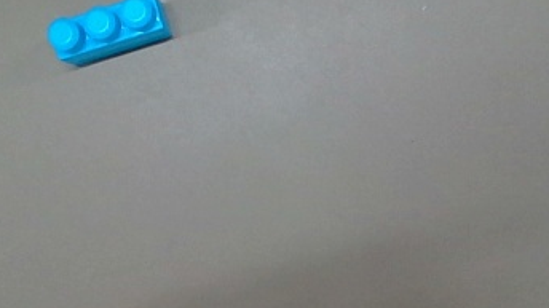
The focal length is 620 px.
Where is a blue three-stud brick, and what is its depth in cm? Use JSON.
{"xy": [131, 24], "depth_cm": 51.9}
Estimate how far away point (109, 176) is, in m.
0.569
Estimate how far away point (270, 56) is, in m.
0.557
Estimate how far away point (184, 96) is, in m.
0.562
